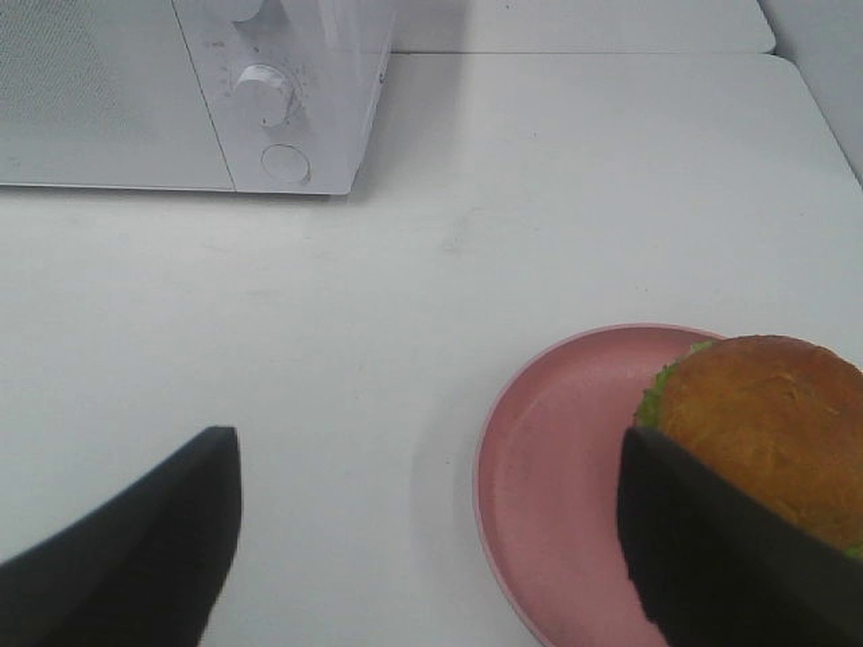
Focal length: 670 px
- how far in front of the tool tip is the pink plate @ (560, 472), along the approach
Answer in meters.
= 0.21
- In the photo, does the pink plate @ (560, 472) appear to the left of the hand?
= no
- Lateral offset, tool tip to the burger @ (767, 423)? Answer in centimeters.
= right: 14
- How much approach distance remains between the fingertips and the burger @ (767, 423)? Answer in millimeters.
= 140
